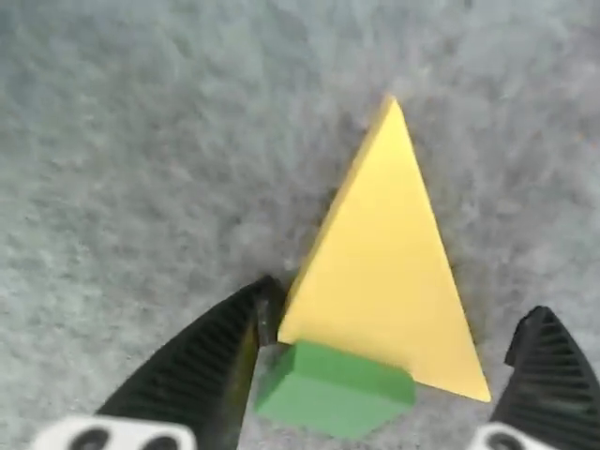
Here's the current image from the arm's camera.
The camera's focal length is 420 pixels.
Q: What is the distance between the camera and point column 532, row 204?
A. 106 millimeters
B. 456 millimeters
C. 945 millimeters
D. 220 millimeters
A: A
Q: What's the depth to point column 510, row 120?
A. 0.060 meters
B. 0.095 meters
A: B
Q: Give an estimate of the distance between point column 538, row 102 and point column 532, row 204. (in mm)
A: 26 millimeters
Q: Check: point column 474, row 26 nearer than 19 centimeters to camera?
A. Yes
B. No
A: A
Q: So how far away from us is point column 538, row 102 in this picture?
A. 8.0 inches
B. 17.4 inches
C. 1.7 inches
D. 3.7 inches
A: D
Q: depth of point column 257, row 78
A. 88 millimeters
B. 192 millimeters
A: A
